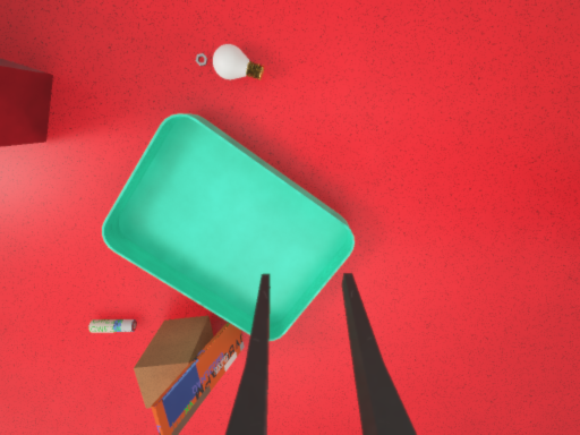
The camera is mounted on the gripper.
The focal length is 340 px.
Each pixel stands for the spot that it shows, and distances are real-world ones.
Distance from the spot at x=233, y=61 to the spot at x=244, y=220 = 15.5 cm
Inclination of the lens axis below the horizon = 74°
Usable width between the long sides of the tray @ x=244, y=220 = 15.6 cm
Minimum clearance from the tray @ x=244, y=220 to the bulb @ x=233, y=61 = 4.3 cm
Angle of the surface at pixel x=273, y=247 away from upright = 90°
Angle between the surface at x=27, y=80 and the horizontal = 90°
